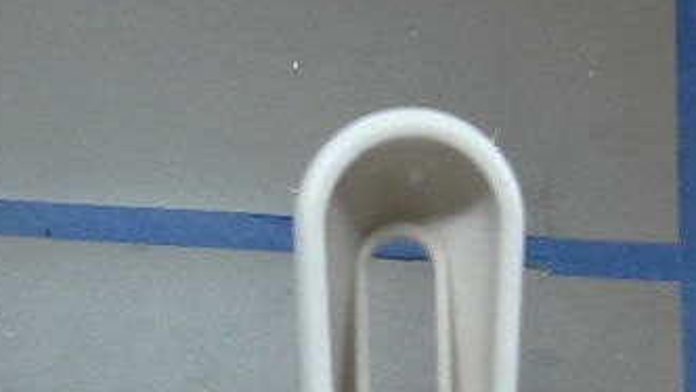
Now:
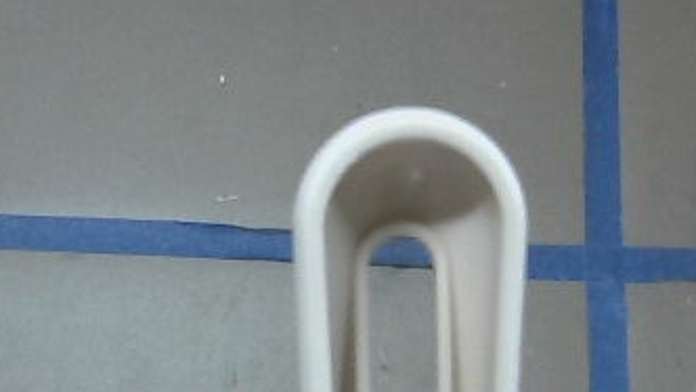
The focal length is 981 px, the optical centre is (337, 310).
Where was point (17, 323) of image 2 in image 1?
[80, 317]
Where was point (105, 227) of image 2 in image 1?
[173, 218]
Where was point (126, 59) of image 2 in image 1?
[196, 44]
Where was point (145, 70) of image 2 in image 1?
[215, 55]
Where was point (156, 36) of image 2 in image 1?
[226, 20]
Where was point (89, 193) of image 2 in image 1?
[155, 183]
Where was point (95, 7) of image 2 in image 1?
out of view
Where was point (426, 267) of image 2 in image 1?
hidden
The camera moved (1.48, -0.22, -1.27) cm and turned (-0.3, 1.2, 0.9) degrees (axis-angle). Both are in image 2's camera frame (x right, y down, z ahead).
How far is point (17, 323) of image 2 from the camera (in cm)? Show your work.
Match in image 1: (80, 317)
Lens distortion: small
Corrected for the turn = (80, 317) rotated by (0.3, -1.2, -0.9) degrees = (58, 316)
Parallax in x = 58 - 17 = 41 px
Pixels from centre = 58 - 337 = -279 px
Depth = (focal length · move right - pixels from centre · move ahead) / parallax = (981 · 1.48 - (-279) · (-1.27)) / 41 = (1451.88 - 354.33) / 41 = 1097.55 / 41 = 26.8 cm
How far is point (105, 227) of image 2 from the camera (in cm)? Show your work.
Match in image 1: (173, 218)
Lens distortion: small
Corrected for the turn = (173, 218) rotated by (0.3, -1.2, -0.9) degrees = (150, 215)
Parallax in x = 150 - 105 = 45 px
Pixels from centre = 150 - 337 = -187 px
Depth = (focal length · move right - pixels from centre · move ahead) / parallax = (981 · 1.48 - (-187) · (-1.27)) / 45 = (1451.88 - 237.49) / 45 = 1214.39 / 45 = 27.0 cm
